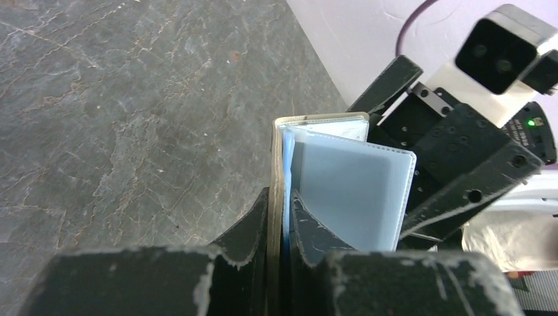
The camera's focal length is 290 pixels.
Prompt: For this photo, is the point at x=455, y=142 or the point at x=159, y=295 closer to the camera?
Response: the point at x=159, y=295

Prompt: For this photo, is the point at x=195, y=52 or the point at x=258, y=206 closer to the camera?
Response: the point at x=258, y=206

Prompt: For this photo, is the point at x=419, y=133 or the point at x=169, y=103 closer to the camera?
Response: the point at x=419, y=133

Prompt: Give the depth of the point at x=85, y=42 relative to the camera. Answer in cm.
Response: 24.8 centimetres

